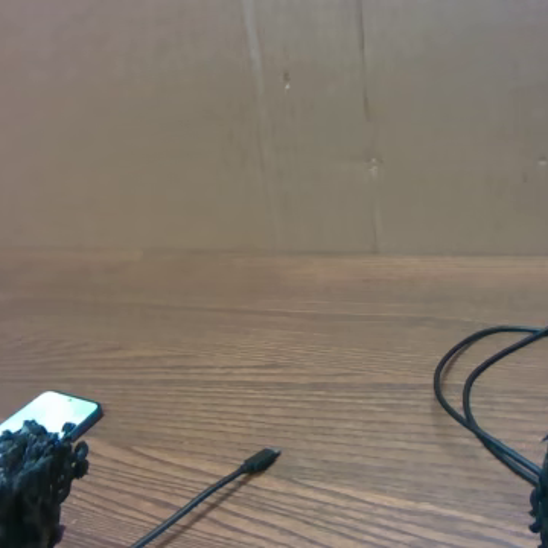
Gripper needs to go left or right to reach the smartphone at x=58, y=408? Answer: Left
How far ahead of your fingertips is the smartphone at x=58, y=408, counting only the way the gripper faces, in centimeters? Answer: 26.8 cm
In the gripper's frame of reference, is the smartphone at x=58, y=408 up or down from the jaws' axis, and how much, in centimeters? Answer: Down: 21.6 cm
